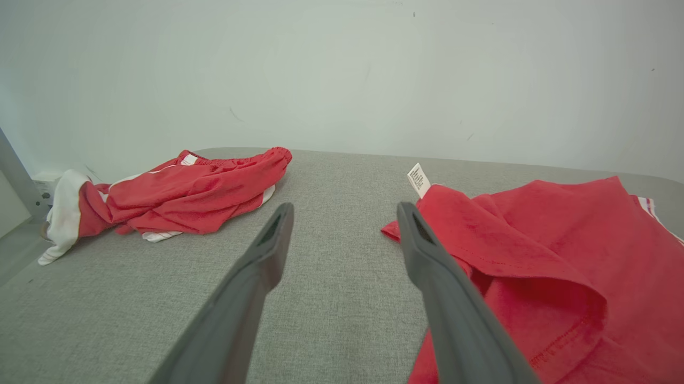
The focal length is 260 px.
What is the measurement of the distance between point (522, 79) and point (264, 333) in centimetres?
65.0

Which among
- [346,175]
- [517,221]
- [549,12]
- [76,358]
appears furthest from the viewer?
[549,12]

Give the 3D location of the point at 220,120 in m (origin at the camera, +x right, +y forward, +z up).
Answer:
(-0.276, 0.606, 0.151)

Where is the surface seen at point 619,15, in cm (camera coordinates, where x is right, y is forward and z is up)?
(55.1, 46.4, 33.4)

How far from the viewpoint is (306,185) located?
343mm

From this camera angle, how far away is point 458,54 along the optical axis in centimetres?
51.7

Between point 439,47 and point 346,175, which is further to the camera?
point 439,47

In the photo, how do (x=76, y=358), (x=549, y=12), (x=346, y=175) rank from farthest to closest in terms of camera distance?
(x=549, y=12) → (x=346, y=175) → (x=76, y=358)

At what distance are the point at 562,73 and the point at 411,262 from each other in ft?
2.21

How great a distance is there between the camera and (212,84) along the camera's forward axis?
56.9cm

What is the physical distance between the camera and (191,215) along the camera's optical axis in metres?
0.25

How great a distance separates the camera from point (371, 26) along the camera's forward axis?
0.50 metres

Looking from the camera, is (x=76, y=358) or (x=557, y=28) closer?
(x=76, y=358)

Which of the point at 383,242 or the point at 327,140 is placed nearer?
the point at 383,242

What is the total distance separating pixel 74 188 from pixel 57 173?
0.71 m

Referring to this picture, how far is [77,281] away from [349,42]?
0.54 m

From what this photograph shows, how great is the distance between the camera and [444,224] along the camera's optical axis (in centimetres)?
23.8

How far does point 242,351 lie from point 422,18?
592 millimetres

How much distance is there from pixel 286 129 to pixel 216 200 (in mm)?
382

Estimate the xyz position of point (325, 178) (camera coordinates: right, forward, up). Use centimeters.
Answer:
(-1.9, 36.0, 0.8)

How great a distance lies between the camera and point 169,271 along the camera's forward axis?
0.740ft

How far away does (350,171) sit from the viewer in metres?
0.38

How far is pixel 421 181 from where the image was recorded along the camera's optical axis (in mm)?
271
